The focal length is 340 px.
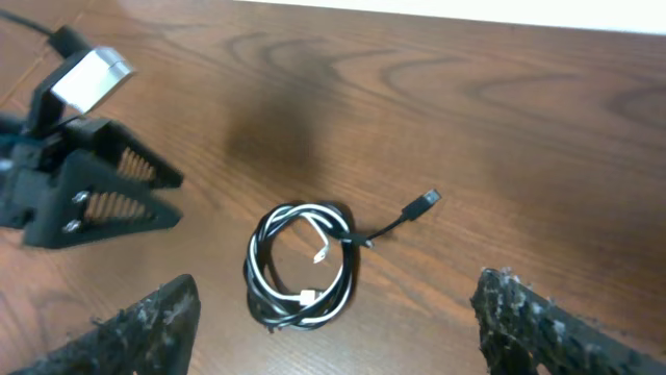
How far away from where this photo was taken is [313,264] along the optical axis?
14.02 inches

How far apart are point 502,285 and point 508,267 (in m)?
0.241

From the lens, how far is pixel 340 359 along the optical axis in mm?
309

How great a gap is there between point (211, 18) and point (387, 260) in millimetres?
542

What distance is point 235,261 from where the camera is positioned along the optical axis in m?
0.388

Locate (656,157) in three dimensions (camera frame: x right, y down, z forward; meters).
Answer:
(0.285, -0.025, 0.293)

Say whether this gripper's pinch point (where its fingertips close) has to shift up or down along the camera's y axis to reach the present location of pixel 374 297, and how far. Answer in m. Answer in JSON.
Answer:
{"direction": "down", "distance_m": 0.072}

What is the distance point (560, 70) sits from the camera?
35.4 centimetres

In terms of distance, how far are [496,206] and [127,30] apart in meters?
0.772

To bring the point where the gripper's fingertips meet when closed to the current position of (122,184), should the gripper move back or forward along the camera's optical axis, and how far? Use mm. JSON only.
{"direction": "forward", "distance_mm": 129}

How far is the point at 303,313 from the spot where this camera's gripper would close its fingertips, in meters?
0.238

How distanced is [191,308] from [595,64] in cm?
43.0

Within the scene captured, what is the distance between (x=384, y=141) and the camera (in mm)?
389

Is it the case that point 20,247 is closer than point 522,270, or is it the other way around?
point 522,270

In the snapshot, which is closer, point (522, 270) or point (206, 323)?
point (522, 270)

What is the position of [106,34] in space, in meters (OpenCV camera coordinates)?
(-0.481, -0.325, 0.720)

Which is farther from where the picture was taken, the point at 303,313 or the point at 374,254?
the point at 374,254

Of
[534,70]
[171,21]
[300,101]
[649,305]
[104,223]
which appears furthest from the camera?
[171,21]

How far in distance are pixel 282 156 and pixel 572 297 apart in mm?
327

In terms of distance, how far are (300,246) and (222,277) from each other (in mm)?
100

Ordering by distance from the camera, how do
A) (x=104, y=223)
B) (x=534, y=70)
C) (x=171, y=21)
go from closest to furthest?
(x=104, y=223) → (x=534, y=70) → (x=171, y=21)

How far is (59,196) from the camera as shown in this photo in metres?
0.204

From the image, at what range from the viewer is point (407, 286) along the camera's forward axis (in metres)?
0.317

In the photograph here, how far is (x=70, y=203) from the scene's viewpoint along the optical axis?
20.9cm

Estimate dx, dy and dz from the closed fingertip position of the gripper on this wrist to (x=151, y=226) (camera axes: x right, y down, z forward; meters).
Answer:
(-0.130, -0.005, 0.150)

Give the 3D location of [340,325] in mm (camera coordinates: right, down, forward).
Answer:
(10, 133, 322)

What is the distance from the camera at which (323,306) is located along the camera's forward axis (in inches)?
12.59
